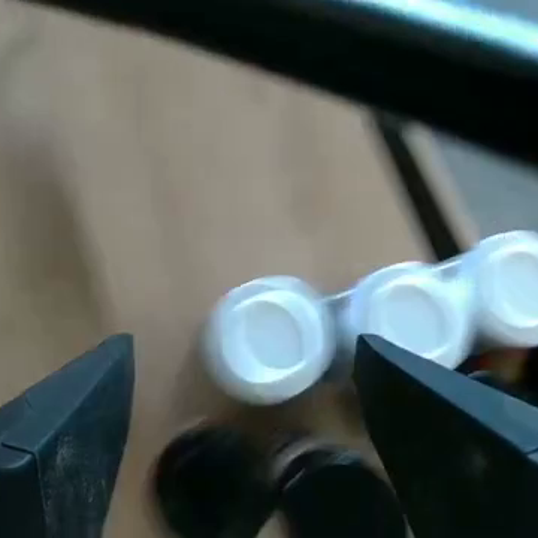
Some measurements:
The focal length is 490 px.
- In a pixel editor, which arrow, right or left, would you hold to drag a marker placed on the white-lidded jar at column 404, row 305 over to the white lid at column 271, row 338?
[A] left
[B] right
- [A]
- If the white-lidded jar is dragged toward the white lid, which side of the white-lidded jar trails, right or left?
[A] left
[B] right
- [B]
